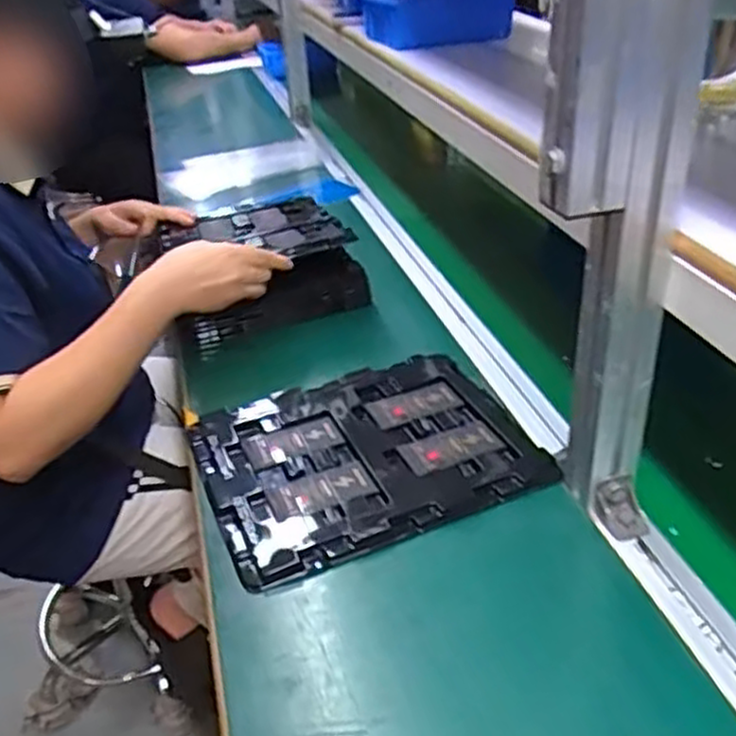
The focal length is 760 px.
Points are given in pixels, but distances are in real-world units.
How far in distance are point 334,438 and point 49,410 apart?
11.50 inches

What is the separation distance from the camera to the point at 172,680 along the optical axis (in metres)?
1.18

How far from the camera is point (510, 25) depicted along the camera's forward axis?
1088 millimetres

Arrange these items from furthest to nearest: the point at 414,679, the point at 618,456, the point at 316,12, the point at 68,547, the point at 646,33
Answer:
the point at 316,12, the point at 68,547, the point at 618,456, the point at 414,679, the point at 646,33

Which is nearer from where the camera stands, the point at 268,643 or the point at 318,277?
the point at 268,643

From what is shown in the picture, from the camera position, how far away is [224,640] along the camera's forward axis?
1.726 feet

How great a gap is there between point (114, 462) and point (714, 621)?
2.384 ft

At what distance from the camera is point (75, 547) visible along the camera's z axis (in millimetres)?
974

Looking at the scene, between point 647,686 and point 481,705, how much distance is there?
10.4 cm

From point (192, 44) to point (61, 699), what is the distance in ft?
5.78

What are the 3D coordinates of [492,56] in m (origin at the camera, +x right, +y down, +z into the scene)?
(0.167, -0.419, 1.016)

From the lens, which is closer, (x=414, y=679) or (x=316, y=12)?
(x=414, y=679)

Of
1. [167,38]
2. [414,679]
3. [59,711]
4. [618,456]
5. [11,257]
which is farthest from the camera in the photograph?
[167,38]

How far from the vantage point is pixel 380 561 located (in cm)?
57.5

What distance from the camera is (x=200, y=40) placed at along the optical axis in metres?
2.13

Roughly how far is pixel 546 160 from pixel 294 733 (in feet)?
1.26

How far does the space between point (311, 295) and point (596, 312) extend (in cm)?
42.7

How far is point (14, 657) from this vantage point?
153.7cm

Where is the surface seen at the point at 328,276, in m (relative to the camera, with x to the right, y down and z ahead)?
(-0.046, -0.107, 0.887)

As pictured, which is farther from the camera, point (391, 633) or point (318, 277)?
point (318, 277)

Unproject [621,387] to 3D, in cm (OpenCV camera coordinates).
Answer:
(18.2, 1.4, 54.4)

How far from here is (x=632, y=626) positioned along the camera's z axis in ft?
1.67

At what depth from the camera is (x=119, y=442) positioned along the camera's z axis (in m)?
0.99
